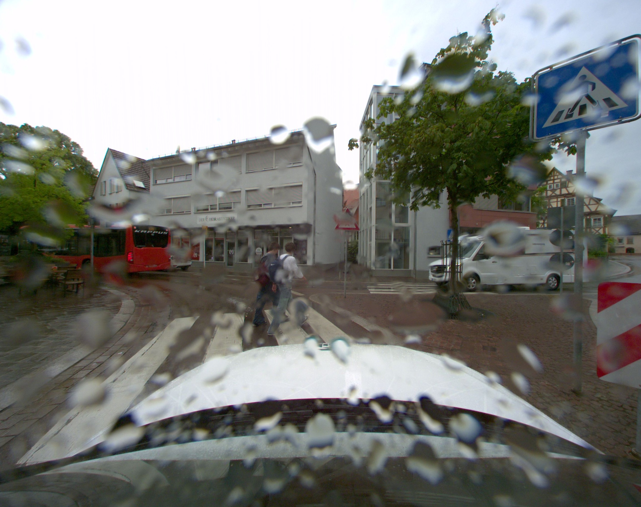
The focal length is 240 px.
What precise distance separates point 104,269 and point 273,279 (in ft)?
47.8

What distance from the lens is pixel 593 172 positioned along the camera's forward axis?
221cm

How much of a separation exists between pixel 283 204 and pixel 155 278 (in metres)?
8.87

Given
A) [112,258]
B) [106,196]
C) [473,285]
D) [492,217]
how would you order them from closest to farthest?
1. [473,285]
2. [112,258]
3. [492,217]
4. [106,196]

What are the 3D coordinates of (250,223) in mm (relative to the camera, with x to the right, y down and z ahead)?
(-5390, -2035, 17464)

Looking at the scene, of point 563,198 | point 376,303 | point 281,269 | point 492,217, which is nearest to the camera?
point 281,269

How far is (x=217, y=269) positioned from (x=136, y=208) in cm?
1329

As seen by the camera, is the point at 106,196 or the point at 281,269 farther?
the point at 106,196

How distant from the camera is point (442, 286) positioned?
21.1ft

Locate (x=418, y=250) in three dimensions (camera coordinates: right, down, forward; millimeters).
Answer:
(5965, -127, 15320)

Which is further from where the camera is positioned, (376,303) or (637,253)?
(637,253)

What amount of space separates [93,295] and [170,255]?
722cm

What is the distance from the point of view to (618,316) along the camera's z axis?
5768mm

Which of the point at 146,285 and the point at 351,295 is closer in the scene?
the point at 351,295

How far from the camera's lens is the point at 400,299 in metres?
7.76

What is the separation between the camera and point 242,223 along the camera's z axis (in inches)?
697

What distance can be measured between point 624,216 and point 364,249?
109m

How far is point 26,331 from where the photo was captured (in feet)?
14.4

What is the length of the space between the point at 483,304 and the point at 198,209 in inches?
663

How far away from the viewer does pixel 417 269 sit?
15385mm

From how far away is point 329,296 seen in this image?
825 cm

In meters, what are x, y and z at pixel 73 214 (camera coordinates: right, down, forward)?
(-12.28, -1.81, 11.70)

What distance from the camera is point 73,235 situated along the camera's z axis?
463 inches
